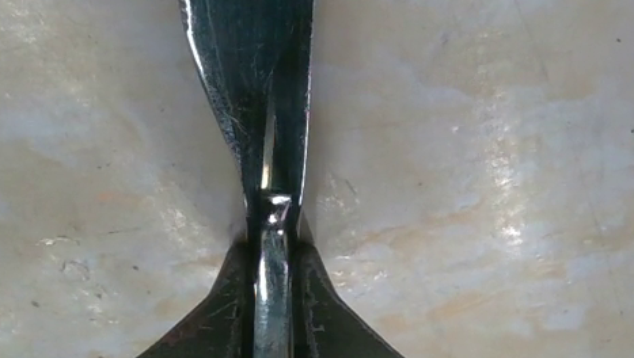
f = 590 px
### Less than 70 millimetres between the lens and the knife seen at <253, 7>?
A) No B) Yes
A

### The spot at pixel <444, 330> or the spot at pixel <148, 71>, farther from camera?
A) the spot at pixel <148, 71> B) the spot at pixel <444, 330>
B

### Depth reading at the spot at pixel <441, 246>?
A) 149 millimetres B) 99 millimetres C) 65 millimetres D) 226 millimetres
A

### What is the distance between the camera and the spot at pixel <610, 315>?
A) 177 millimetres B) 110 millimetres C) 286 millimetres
A

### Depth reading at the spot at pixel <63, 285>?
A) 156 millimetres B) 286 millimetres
A

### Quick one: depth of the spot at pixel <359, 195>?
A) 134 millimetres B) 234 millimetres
A

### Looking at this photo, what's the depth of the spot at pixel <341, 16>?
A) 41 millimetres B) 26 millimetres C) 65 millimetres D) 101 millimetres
D

